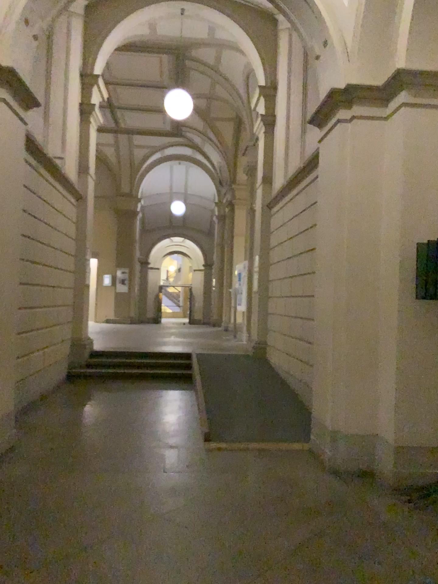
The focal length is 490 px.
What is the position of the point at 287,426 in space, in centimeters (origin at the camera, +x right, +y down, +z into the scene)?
(70, 143, 495)

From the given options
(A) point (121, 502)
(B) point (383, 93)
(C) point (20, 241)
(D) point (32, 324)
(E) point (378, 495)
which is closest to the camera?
(A) point (121, 502)

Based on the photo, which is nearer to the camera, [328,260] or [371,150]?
[371,150]

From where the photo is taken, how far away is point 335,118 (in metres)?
4.16

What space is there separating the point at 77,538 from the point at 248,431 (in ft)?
7.71

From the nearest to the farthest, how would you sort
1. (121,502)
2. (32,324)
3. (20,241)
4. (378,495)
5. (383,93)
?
1. (121,502)
2. (378,495)
3. (383,93)
4. (20,241)
5. (32,324)

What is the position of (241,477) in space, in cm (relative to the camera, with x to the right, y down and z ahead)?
(18, 144, 367)

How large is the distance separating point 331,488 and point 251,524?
853 millimetres

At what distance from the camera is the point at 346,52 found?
4008 mm

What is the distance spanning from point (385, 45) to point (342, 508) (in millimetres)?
3475

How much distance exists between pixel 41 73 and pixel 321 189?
2.83 meters

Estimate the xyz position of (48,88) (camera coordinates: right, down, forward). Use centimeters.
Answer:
(-168, -194, 481)

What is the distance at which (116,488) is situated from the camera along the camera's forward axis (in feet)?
11.0

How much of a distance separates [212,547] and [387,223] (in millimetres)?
2505

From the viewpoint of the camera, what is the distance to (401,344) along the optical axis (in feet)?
11.7

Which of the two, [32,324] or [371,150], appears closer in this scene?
[371,150]

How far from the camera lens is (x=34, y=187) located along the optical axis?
4.75 metres

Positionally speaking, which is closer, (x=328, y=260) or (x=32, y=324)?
(x=328, y=260)

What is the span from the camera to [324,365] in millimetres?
4078

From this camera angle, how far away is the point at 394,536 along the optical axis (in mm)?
2846

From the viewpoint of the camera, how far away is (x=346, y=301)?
13.0 feet

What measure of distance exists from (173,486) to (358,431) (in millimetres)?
1505

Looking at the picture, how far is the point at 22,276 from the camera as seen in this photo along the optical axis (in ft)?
14.8
